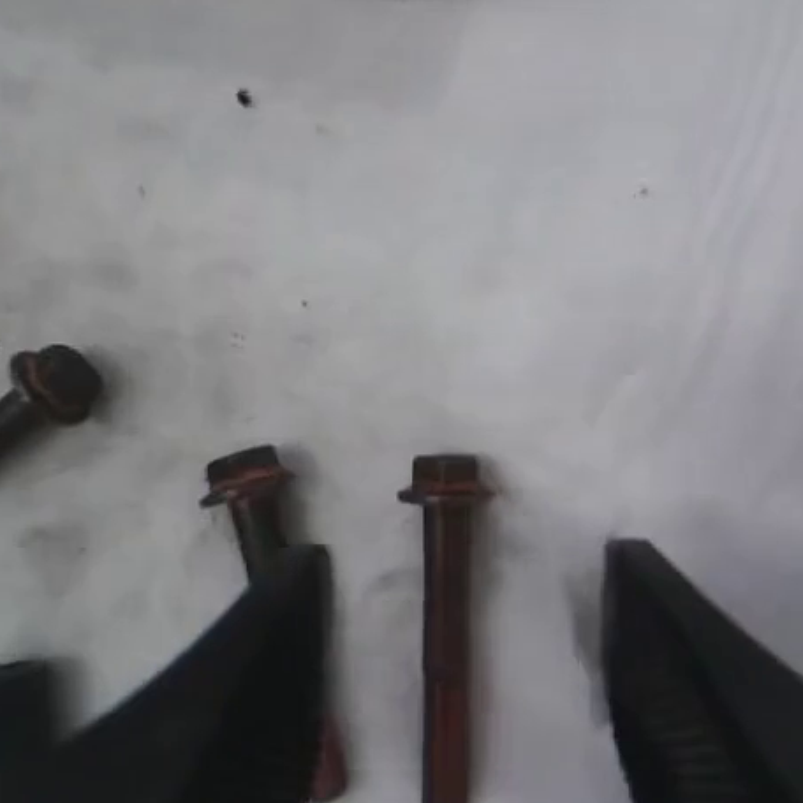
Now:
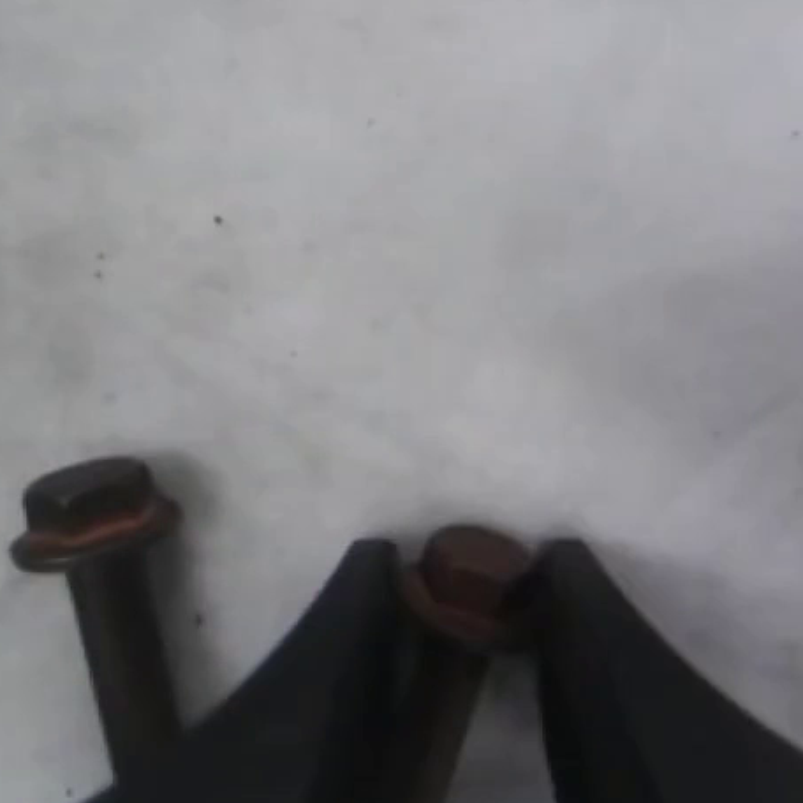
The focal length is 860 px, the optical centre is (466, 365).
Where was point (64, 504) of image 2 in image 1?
[229, 462]
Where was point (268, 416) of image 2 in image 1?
[343, 413]
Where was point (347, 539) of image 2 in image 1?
[400, 484]
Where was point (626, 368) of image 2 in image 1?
[553, 349]
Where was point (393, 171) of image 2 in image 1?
[398, 259]
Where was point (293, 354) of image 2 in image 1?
[353, 374]
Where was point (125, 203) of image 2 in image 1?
[250, 303]
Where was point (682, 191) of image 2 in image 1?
[566, 241]
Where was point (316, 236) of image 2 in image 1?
[359, 303]
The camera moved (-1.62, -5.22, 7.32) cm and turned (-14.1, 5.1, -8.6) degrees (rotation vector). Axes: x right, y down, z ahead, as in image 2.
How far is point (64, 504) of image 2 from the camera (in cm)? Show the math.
Same point in image 1: (229, 462)
Lens distortion: small
Without the rotation = (229, 462) rotated by (14.1, -5.1, 8.6) degrees = (146, 206)
Disparity in y = 206 - 504 = -298 px
Pixels from centre = 206 - 365 = -159 px
Depth = (focal length * move down - pixels from centre * move ahead) / disparity = (860 * (-5.22) - (-159) * 7.32) / (-298) = (-4489.2 - (-1163.88)) / (-298) = -3325.32 / (-298) = 11.2 cm
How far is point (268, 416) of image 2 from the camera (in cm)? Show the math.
Same point in image 1: (343, 413)
Lens distortion: small
Without the rotation = (343, 413) rotated by (14.1, -5.1, 8.6) degrees = (271, 173)
Disparity in y = 173 - 416 = -243 px
Pixels from centre = 173 - 365 = -192 px
Depth = (focal length * move down - pixels from centre * move ahead) / disparity = (860 * (-5.22) - (-192) * 7.32) / (-243) = (-4489.2 - (-1405.44)) / (-243) = -3083.76 / (-243) = 12.7 cm
